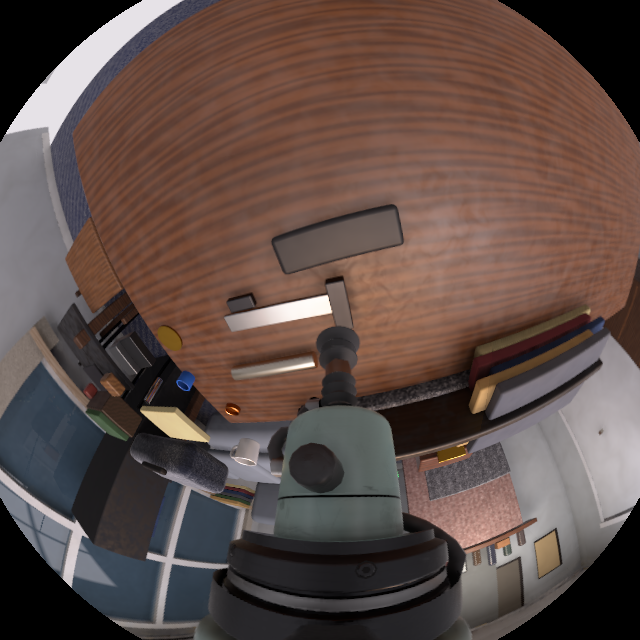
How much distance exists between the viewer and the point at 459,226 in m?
0.265

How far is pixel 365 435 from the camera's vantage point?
0.193 ft

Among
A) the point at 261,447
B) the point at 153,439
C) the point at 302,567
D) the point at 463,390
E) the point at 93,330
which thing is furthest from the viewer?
the point at 261,447

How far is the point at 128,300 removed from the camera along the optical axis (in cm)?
91.5

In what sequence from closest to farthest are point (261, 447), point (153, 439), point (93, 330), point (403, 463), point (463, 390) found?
1. point (463, 390)
2. point (93, 330)
3. point (153, 439)
4. point (261, 447)
5. point (403, 463)

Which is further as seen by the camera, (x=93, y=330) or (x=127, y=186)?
(x=93, y=330)

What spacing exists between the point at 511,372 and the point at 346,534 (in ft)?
1.475

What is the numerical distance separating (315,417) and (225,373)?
18.32 inches

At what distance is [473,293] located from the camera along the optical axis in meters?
0.324

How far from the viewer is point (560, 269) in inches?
10.46

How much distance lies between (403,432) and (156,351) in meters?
1.954

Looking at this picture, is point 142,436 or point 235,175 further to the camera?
point 142,436

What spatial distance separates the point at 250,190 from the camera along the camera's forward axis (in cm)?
25.8

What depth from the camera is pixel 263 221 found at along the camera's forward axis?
28.3cm

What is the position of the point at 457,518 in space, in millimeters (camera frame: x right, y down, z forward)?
(1491, 2152, 1348)

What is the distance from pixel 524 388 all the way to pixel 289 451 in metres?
0.443

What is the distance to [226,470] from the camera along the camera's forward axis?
846mm

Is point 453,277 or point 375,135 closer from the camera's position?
point 375,135

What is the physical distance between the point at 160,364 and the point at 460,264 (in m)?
1.936

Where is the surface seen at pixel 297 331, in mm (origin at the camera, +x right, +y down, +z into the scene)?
(-40, 20, 387)

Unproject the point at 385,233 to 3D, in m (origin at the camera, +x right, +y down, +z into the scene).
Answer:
(0.087, -0.115, 0.268)

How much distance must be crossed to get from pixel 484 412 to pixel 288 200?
0.525 metres

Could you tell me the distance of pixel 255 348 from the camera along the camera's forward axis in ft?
1.366
